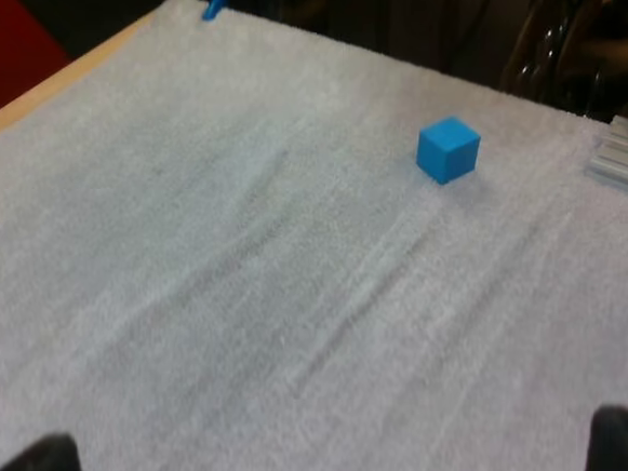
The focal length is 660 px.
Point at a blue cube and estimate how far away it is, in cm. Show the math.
Pixel: (449, 146)
Edges: (417, 164), (479, 135)
Span in the image = √((479 − 417)² + (164 − 135)²) = 68 px
Real span ≈ 5.0 cm
Distance = focal length × real span / span in the image = 660 × 5.0 / 68 = 48.5 cm
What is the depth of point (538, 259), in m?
0.446
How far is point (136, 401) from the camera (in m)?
0.394
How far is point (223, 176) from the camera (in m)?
0.515
